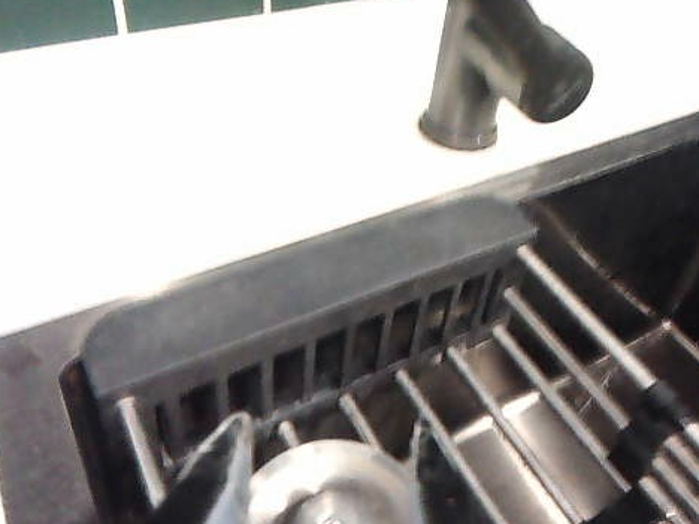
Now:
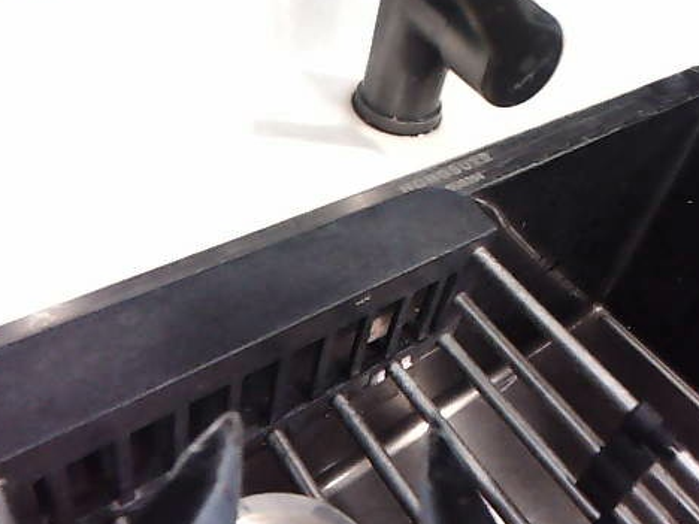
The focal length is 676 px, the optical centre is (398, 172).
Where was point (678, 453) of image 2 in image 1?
[688, 424]
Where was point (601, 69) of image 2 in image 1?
[658, 93]
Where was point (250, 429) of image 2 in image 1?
[323, 390]
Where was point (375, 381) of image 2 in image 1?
[433, 362]
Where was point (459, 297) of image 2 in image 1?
[507, 292]
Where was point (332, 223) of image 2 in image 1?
[393, 221]
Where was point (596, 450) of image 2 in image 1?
[621, 426]
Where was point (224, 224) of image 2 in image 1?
[306, 220]
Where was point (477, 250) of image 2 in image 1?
[519, 248]
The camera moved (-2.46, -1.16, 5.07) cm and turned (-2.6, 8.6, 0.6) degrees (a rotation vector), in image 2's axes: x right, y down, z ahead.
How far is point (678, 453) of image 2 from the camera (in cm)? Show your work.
Same point in image 1: (688, 424)
Lens distortion: small
Without the rotation = (688, 424) rotated by (2.6, -8.6, -0.6) degrees = (573, 376)
Shift in x = 573 − 678 = -105 px
Pixels from centre = 573 − 398 = 175 px
Depth = (focal length × move right − pixels from centre × move ahead) / shift = (676 × (-2.46) − 175 × 5.07) / (-105) = (-1662.96 − 887.25) / (-105) = -2550.21 / (-105) = 24.3 cm
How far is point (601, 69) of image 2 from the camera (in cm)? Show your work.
Same point in image 1: (658, 93)
Lens distortion: small
Without the rotation = (658, 93) rotated by (2.6, -8.6, -0.6) degrees = (547, 64)
Shift in x = 547 − 601 = -54 px
Pixels from centre = 547 − 398 = 149 px
Depth = (focal length × move right − pixels from centre × move ahead) / shift = (676 × (-2.46) − 149 × 5.07) / (-54) = (-1662.96 − 755.43) / (-54) = -2418.39 / (-54) = 44.8 cm
